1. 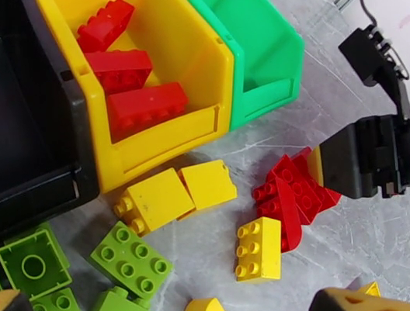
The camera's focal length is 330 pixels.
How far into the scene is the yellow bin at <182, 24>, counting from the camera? Approx. 0.25 m.
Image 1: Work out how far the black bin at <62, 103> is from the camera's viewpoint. Approx. 0.16 m.
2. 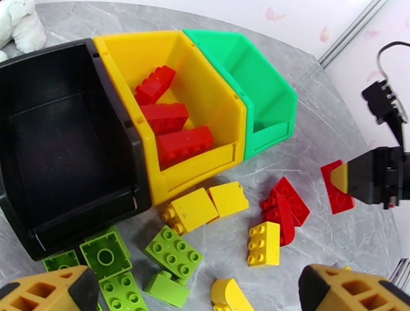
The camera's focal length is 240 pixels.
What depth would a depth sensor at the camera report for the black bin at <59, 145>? Approx. 0.22 m.
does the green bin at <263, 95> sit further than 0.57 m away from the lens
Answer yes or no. No.
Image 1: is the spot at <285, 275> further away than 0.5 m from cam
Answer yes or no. No.
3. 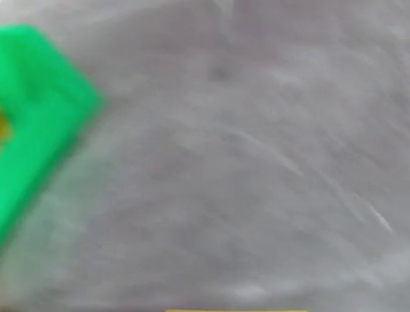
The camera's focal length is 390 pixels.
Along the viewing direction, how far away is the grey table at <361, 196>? Approx. 0.19 m.
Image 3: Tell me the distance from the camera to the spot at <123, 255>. Approx. 0.19 m.
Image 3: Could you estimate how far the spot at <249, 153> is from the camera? Approx. 0.22 m.
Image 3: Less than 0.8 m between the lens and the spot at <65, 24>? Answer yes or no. Yes.
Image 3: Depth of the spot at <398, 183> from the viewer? Approx. 0.20 m.
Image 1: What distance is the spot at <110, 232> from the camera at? Approx. 0.20 m.
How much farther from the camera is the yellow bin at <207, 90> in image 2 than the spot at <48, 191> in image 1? 0.10 m.
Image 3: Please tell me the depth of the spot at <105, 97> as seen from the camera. Approx. 0.27 m.
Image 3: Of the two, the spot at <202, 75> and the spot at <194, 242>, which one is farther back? The spot at <202, 75>.
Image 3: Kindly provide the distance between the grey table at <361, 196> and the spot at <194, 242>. Approx. 0.09 m.
